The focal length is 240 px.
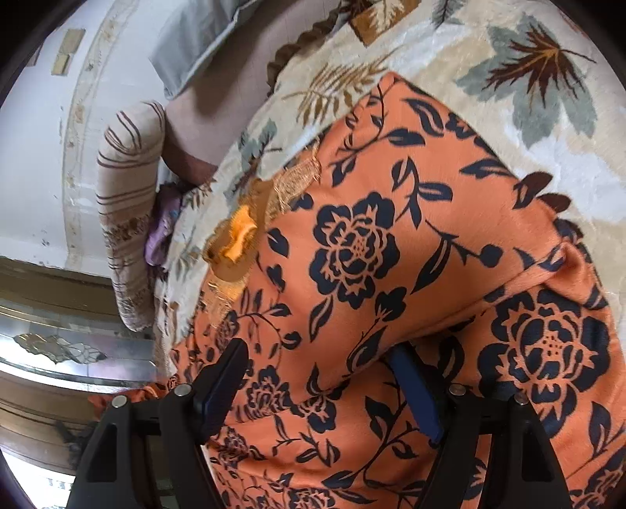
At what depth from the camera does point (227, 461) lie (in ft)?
0.709

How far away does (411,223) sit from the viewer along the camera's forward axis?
0.130 m

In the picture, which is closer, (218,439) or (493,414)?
(493,414)

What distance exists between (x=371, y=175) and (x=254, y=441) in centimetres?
28.6

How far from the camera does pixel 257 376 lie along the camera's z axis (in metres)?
0.213

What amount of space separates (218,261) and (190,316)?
0.171 meters

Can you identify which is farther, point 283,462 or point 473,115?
point 283,462

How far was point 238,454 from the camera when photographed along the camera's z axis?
21.9 centimetres

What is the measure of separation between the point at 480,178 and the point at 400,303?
0.274 feet

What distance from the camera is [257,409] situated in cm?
20.4

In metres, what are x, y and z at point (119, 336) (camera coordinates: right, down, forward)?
(-0.969, 0.297, 0.851)

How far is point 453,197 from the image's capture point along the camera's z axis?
112mm

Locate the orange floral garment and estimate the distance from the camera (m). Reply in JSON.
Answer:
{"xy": [391, 274], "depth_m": 0.135}

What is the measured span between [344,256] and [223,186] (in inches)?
13.59

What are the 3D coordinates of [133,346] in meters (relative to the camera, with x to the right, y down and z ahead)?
(-0.900, 0.344, 0.884)

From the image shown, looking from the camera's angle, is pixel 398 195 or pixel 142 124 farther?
pixel 142 124

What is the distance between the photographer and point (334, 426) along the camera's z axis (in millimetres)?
150

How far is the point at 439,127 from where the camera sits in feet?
0.378

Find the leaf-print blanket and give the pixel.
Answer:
(528,58)
